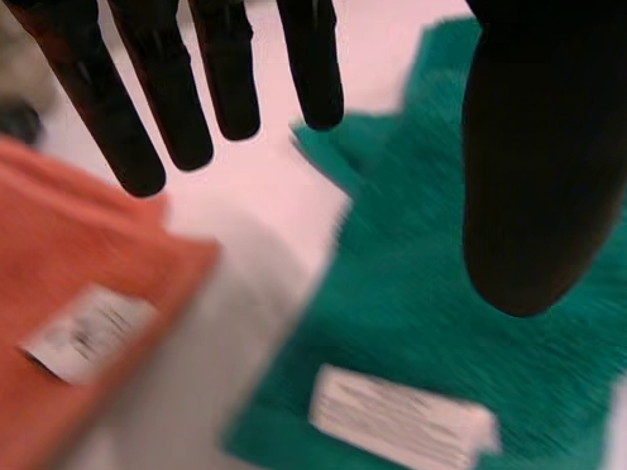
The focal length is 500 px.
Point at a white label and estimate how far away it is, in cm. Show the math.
Position in the image: (403, 425)
Edges: (315, 386), (482, 452)
Apparent span = sqrt((482 - 315)**2 + (452 - 386)**2) = 180 px
Real span ~ 6.2 cm
Distance from the camera = focal length * real span / apparent span = 500 * 6.2 / 180 = 17.2 cm
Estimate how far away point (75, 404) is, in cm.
18.6
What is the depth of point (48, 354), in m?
0.202
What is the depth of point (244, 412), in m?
0.189
